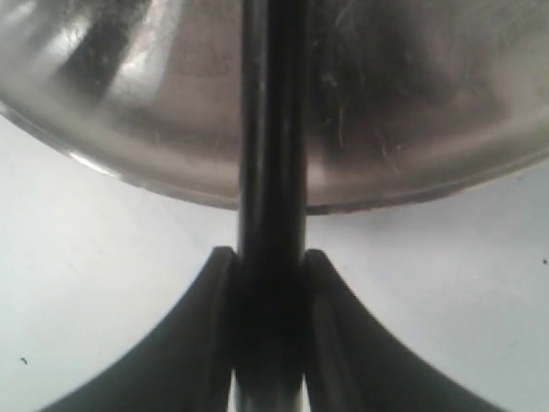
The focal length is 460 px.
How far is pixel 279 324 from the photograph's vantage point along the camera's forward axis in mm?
111

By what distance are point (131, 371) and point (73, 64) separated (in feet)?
0.32

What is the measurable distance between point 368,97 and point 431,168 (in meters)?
0.03

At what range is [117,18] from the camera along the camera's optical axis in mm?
127

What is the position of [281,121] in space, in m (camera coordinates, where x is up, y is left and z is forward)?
(0.019, -0.002, 0.104)

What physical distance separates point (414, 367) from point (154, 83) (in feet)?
0.33

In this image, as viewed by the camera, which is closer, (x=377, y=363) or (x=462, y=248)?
(x=377, y=363)

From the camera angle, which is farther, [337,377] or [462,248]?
[462,248]

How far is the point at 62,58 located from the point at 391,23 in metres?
0.09

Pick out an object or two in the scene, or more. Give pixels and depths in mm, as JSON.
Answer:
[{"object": "knife", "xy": [272, 121], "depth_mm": 104}]

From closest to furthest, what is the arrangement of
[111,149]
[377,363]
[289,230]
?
[377,363], [289,230], [111,149]

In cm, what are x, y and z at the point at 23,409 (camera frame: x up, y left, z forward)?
(-8.4, 10.4, 19.6)

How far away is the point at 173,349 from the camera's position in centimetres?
8.1

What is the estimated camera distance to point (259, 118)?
0.10m

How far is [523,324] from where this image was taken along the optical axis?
13.9 centimetres

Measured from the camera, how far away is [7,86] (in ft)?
0.46

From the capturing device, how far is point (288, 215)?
0.11 metres

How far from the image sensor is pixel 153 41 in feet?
0.42
